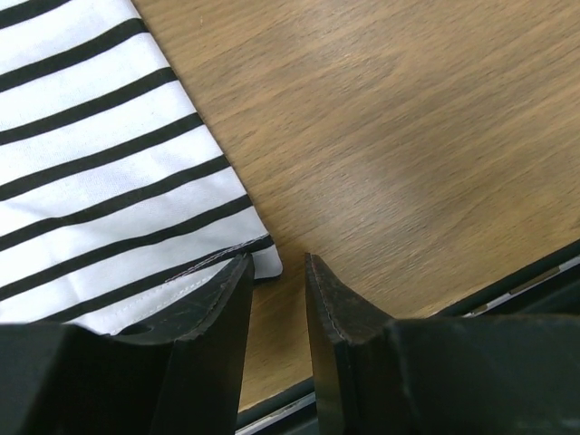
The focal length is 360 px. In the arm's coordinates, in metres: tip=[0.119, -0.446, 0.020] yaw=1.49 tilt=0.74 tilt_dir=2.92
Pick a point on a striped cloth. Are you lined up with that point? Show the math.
Striped cloth: pixel (125, 206)
Spot straight below the gripper: (277, 257)
Offset right in the picture ~ -0.062 m
Offset up in the picture ~ 0.024 m
Picture right, in the arm's axes = (cos(yaw), sin(yaw)) = (cos(1.49), sin(1.49)) = (0.081, 0.997)
Picture up, in the arm's axes = (-sin(yaw), cos(yaw)) = (-0.997, 0.081)
Move = offset right * picture right + offset up * picture up = -0.062 * (0.081, 0.997) + 0.024 * (-0.997, 0.081) = (-0.029, -0.060) m
Goal = tip + move = (0.119, -0.446) + (-0.029, -0.060) = (0.090, -0.506) m
Length of the move = sqrt((-0.029)**2 + (-0.060)**2) = 0.067 m
Lined up (within 0.02 m)? 0.067 >= 0.02, so no
